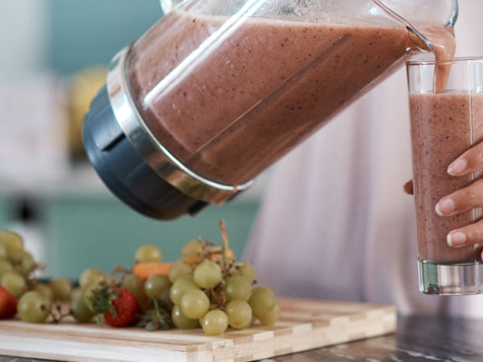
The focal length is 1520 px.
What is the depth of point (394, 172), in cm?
121.3
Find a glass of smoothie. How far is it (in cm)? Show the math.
Pixel: (435, 147)
Edges: (450, 60), (452, 293)
Span in pixels = √((452 - 450)² + (293 - 60)²) = 233 px
Physical span ≈ 14.4 cm
Depth = focal length × physical span / span in pixels = 1520 × 14.4 / 233 = 93.9 cm
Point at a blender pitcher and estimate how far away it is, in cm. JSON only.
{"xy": [265, 43], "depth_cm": 93.4}
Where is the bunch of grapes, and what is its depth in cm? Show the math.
Pixel: (207, 288)
Edges: (135, 263), (279, 312)
Span in pixels = √((279 - 135)² + (312 - 263)²) = 152 px
Physical span ≈ 9.9 cm
Depth = focal length × physical span / span in pixels = 1520 × 9.9 / 152 = 99.0 cm
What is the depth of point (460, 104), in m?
0.930
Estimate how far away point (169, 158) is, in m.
0.987
